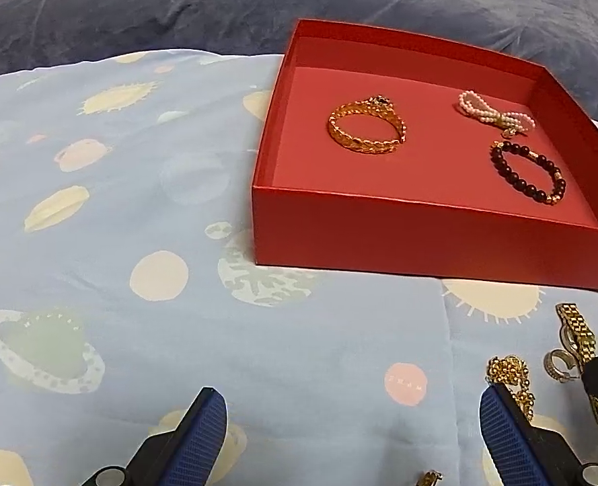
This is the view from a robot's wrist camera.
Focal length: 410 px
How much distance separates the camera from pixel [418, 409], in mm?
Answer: The distance from the camera to pixel [418, 409] is 158 mm.
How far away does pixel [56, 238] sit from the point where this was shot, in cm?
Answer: The camera is separated from pixel [56, 238] by 20.7 cm.
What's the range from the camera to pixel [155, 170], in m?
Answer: Pixel [155, 170] sits 0.249 m from the camera.
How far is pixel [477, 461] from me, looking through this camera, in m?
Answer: Relative to the camera, pixel [477, 461] sits at a depth of 0.142 m.
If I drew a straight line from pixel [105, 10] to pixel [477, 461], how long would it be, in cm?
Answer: A straight line from pixel [105, 10] to pixel [477, 461] would be 92.2 cm long.
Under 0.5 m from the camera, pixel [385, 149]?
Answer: Yes.
